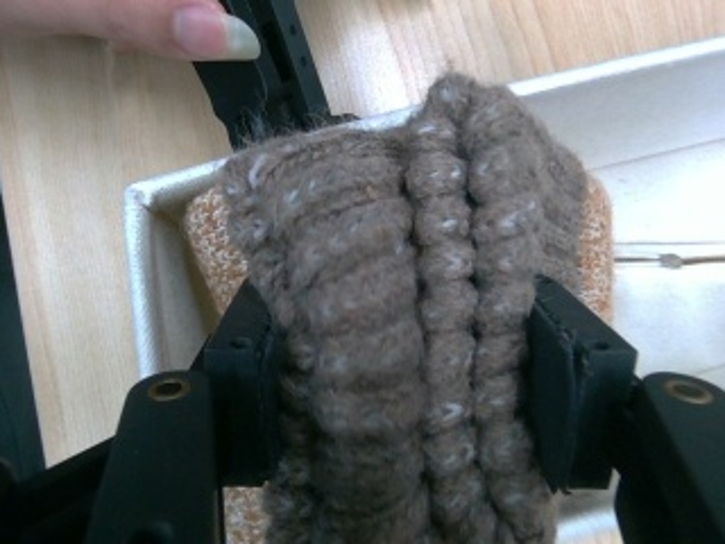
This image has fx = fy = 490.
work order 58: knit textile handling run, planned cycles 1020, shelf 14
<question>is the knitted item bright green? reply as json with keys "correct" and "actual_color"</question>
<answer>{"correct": false, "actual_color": "brown"}</answer>
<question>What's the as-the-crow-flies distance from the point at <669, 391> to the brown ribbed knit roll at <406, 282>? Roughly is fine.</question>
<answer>I get 40 mm.</answer>
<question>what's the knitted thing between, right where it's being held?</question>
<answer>the two black gripper jaws</answer>
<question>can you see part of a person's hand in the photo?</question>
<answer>yes, at the top left</answer>
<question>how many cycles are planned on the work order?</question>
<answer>1020 cycles</answer>
